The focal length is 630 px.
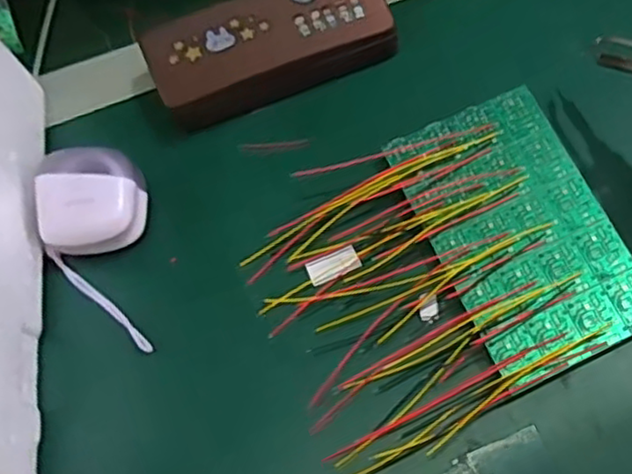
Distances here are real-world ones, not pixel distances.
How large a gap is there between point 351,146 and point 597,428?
0.754 ft

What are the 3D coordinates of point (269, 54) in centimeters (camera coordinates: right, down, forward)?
(-2.3, -11.2, 42.4)

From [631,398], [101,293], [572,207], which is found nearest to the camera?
[631,398]

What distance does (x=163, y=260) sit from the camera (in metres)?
0.413

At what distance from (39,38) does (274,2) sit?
0.598 feet

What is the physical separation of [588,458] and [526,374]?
0.189ft

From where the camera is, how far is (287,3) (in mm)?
430

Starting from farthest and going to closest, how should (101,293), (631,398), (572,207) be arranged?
(101,293) > (572,207) > (631,398)

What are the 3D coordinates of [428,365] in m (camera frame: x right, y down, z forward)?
(0.063, 0.072, 0.347)

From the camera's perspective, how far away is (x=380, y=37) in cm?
42.3

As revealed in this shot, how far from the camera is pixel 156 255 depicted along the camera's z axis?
16.33 inches

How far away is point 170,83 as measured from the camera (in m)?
0.427

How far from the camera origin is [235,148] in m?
0.425

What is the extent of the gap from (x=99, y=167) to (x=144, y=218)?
0.036 meters

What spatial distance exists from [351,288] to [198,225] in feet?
0.339

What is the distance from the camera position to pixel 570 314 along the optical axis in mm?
334

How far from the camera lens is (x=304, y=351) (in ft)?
1.203

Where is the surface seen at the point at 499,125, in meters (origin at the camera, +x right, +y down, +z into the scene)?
(0.117, -0.071, 0.392)

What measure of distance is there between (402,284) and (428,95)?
0.147 m

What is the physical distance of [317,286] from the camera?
0.384 meters

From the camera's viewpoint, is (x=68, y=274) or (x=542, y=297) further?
(x=68, y=274)

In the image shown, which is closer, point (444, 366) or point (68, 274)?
point (444, 366)

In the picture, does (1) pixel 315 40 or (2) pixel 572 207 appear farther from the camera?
(1) pixel 315 40
